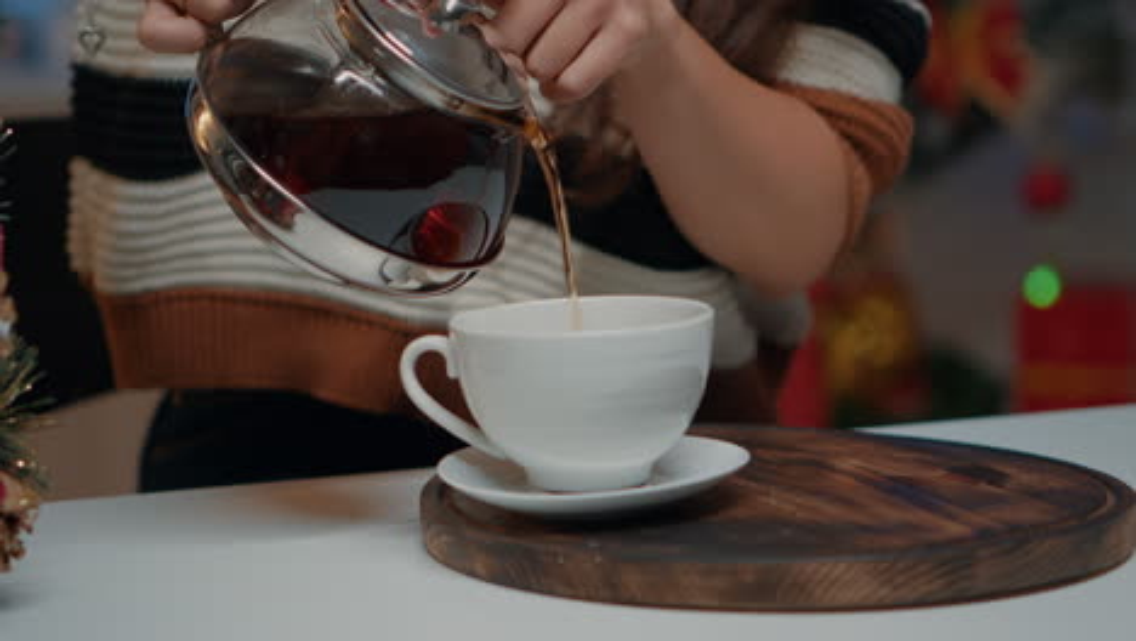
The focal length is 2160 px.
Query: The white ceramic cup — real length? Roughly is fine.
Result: 0.14 metres
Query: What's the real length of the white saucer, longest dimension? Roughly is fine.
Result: 0.14 metres
